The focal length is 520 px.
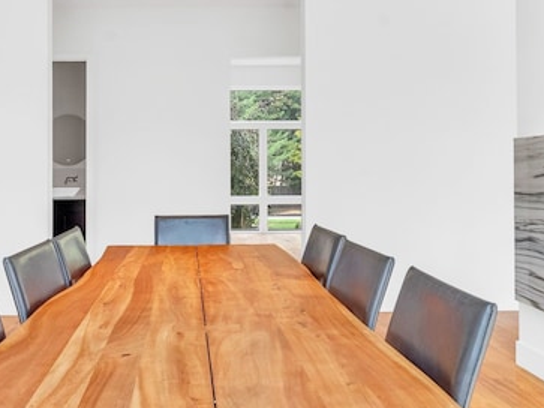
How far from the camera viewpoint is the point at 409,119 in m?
3.96

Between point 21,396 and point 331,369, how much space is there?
0.59 metres

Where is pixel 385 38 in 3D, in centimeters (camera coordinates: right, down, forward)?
(82, -122, 390)

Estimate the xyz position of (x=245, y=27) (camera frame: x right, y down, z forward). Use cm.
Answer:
(-29, -182, 527)

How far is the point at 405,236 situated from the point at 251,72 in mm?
3827

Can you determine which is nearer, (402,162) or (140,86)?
(402,162)

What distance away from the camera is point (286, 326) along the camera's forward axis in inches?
53.8

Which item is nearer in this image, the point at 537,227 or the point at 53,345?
the point at 53,345

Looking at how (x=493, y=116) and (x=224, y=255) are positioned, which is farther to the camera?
(x=493, y=116)

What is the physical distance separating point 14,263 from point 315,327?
3.11 feet

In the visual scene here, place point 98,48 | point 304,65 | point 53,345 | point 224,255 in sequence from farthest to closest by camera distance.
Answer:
point 98,48
point 304,65
point 224,255
point 53,345

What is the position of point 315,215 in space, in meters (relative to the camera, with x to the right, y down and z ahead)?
(0.30, 0.08, 3.85)

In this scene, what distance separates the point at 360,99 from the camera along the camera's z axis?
3887 millimetres

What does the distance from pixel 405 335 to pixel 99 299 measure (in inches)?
34.6

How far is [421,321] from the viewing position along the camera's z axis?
1325 mm

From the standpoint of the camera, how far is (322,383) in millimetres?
1013

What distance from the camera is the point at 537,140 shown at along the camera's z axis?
271cm

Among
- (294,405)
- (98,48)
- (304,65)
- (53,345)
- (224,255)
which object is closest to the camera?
(294,405)

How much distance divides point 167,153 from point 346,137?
202 cm

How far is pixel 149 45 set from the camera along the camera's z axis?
5.05 m

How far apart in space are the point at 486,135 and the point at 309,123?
132 centimetres

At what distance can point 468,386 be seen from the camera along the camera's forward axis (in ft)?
3.66

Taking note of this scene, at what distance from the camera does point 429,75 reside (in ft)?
13.0
